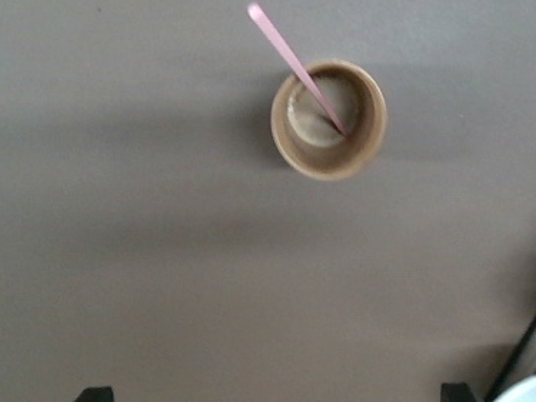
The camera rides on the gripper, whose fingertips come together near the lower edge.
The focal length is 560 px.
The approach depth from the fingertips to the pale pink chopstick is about 22 centimetres.
